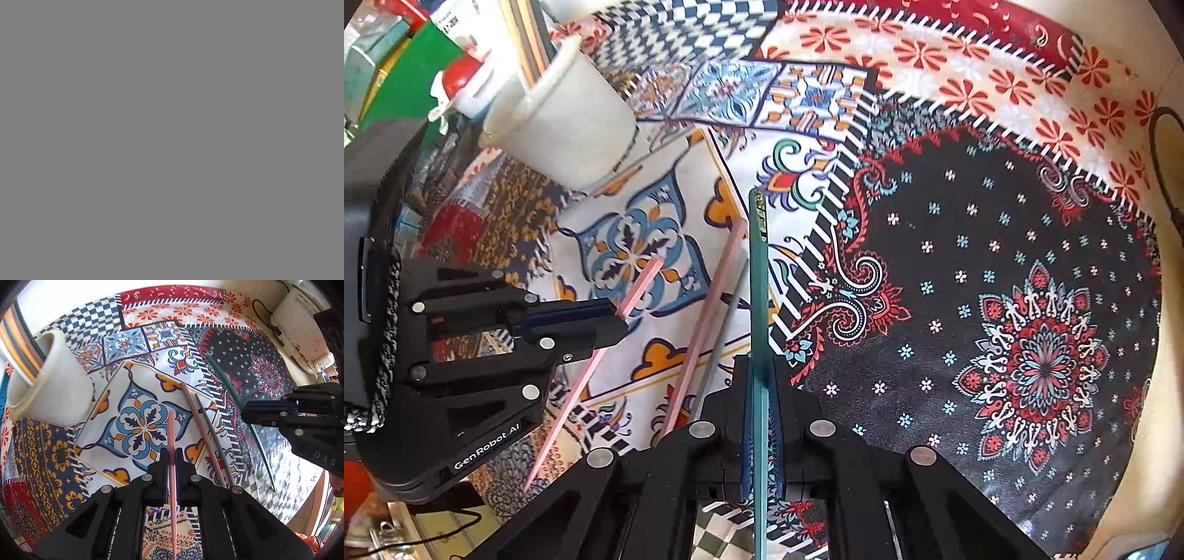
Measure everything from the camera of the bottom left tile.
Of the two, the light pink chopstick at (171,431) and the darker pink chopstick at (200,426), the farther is the darker pink chopstick.
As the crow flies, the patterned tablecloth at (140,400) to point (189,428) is 3 inches.
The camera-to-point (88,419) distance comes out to 6 inches.
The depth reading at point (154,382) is 6 inches.
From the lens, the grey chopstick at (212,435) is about 6 inches away.
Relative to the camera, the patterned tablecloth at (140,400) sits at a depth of 6 inches.
